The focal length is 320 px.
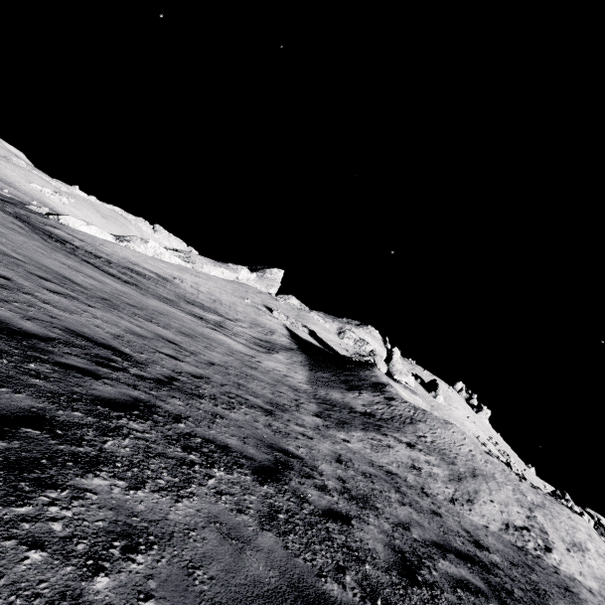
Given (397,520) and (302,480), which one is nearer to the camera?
(302,480)

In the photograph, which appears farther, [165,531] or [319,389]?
[319,389]

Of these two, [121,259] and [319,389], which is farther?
[121,259]

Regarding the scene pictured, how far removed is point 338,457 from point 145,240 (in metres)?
31.8

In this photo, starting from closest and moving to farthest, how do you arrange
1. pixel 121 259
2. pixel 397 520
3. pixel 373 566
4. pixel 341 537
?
pixel 373 566
pixel 341 537
pixel 397 520
pixel 121 259

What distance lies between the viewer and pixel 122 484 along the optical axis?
2.47 meters

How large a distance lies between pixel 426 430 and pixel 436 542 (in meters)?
12.6

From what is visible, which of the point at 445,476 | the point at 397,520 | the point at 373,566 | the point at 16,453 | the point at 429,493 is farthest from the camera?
the point at 445,476

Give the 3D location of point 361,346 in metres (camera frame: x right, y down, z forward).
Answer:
(8.96, 6.80, 48.49)

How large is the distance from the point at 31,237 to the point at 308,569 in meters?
15.6

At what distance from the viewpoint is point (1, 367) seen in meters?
3.31

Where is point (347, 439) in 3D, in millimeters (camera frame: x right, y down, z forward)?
(1553, 4782, 10991)

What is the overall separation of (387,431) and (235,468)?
39.6 ft

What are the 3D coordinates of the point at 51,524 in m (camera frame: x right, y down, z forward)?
(-1.41, 1.25, 1.78)

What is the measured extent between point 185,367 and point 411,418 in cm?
1462

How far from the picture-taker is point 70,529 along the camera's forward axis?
5.96 ft

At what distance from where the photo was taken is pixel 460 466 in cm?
1493

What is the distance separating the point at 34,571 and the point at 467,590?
5.52 m

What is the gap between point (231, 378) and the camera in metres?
10.4

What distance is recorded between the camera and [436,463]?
45.9 feet

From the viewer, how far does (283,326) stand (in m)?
37.0

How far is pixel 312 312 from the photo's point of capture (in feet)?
177

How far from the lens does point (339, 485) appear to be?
244 inches
